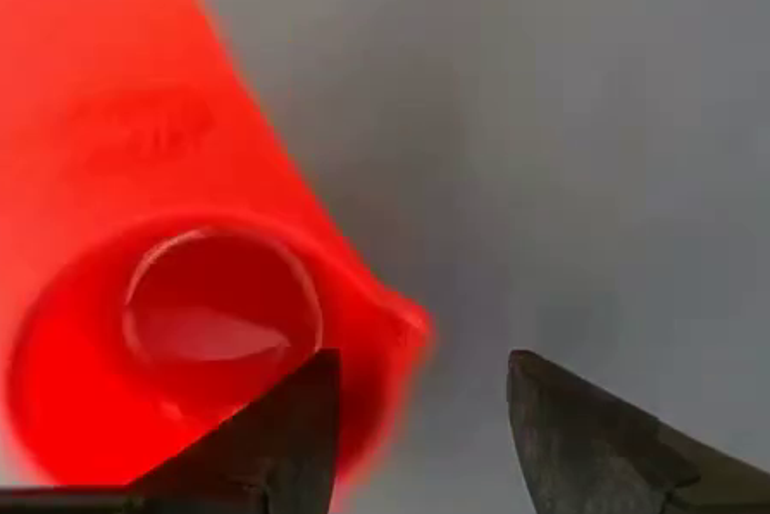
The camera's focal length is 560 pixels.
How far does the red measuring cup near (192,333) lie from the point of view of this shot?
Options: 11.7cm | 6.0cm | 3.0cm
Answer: 11.7cm
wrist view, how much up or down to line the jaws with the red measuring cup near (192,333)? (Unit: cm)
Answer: 0.4cm up
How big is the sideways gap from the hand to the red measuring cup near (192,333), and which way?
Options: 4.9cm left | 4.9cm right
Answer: 4.9cm left
